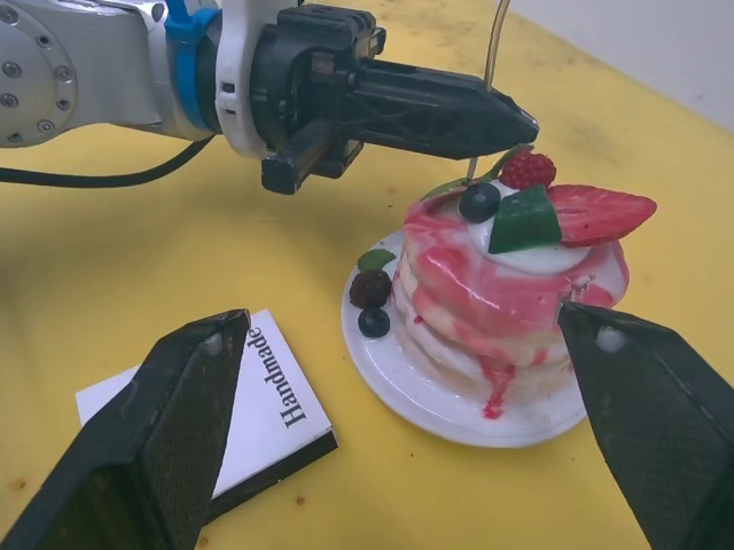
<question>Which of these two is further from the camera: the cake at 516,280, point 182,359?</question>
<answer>cake at 516,280</answer>
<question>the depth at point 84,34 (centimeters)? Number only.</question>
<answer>17.0</answer>
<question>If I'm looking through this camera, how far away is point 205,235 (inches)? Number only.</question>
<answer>9.6</answer>
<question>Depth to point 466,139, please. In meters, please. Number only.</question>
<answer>0.170</answer>
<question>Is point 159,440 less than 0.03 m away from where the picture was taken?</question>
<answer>no</answer>
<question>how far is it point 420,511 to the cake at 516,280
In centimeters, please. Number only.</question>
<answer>9.4</answer>
